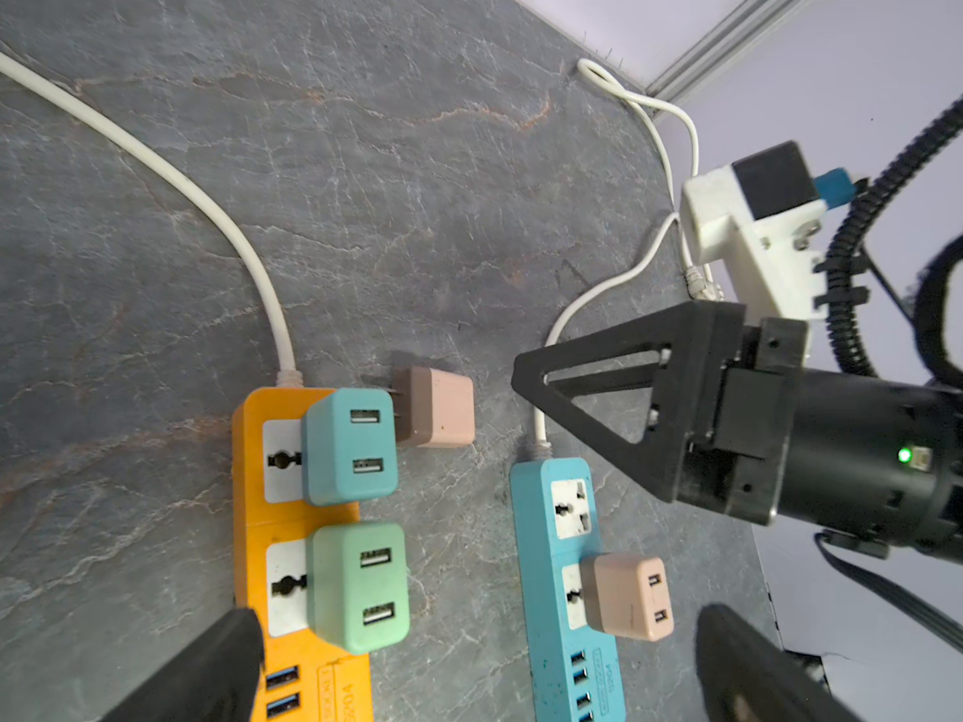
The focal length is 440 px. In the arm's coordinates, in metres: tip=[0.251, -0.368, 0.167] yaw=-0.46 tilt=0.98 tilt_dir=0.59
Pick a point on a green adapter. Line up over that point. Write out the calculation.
Green adapter: at (361, 584)
Where the gripper would land: (323, 604)
Offset right in the picture ≈ 0.009 m
Offset up in the picture ≈ 0.007 m
Picture right, in the arm's axes = (cos(yaw), sin(yaw)) = (cos(-0.46), sin(-0.46)) = (0.896, -0.444)
Picture up, in the arm's axes = (-sin(yaw), cos(yaw)) = (0.444, 0.896)
Move = offset right × picture right + offset up × picture up = 0.009 × (0.896, -0.444) + 0.007 × (0.444, 0.896) = (0.011, 0.002) m
New position = tip + move = (0.251, -0.368) + (0.011, 0.002) = (0.262, -0.366) m
Distance to move = √(0.011² + 0.002²) = 0.011 m
Lined up to begin with (within 0.02 m)? 0.011 < 0.02, so yes
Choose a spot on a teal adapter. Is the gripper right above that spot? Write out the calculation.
Teal adapter: at (351, 446)
Where the gripper would land: (323, 604)
Offset right in the picture ≈ 0.001 m
Offset up in the picture ≈ 0.052 m
Picture right, in the arm's axes = (cos(yaw), sin(yaw)) = (cos(-0.46), sin(-0.46)) = (0.896, -0.444)
Picture up, in the arm's axes = (-sin(yaw), cos(yaw)) = (0.444, 0.896)
Move = offset right × picture right + offset up × picture up = 0.001 × (0.896, -0.444) + 0.052 × (0.444, 0.896) = (0.024, 0.046) m
New position = tip + move = (0.251, -0.368) + (0.024, 0.046) = (0.275, -0.322) m
Distance to move = √(0.024² + 0.046²) = 0.052 m
Lined up (within 0.02 m)? 0.052 ≥ 0.02, so no
